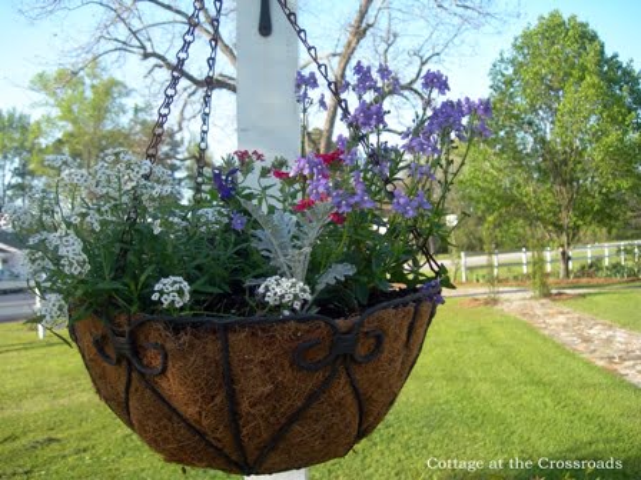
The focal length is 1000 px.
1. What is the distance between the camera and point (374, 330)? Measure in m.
The camera is 1.008 m from point (374, 330).
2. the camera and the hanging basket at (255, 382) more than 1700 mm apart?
no
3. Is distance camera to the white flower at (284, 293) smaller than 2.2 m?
yes
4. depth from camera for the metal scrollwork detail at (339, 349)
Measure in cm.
It's 98.1 cm away.
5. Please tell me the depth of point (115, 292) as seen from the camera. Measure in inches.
41.3 in from the camera.
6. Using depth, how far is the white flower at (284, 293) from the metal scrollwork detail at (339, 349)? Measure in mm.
Best guess: 81 mm.
